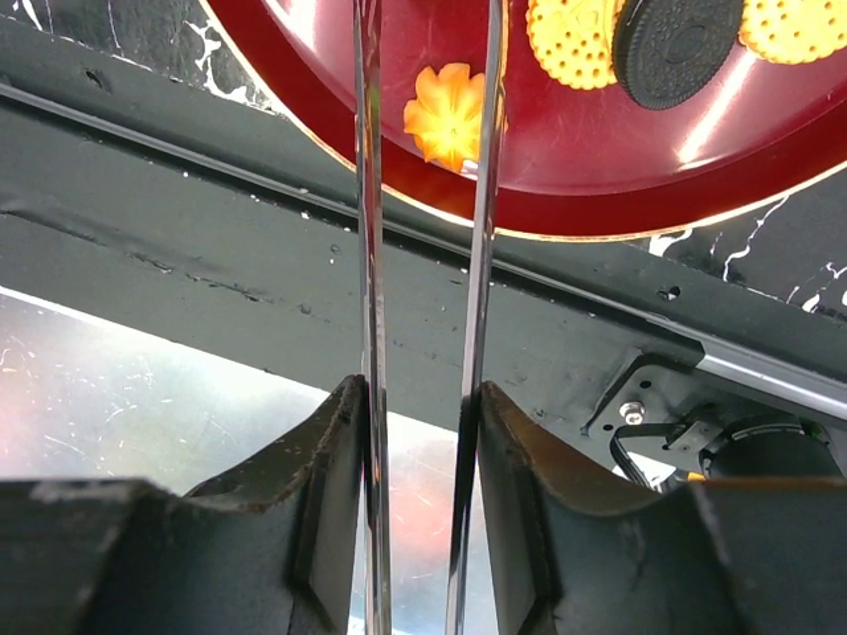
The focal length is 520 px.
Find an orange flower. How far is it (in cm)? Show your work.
Pixel: (442, 119)
Edge pixels: (439, 161), (447, 65)
Size in pixels = √((447 − 439)² + (161 − 65)²) = 96 px
True size ≈ 3.8 cm
Depth = focal length × true size / size in pixels = 520 × 3.8 / 96 = 20.6 cm
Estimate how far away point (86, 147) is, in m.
0.26
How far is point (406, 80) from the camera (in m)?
0.21
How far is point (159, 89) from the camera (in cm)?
24.8
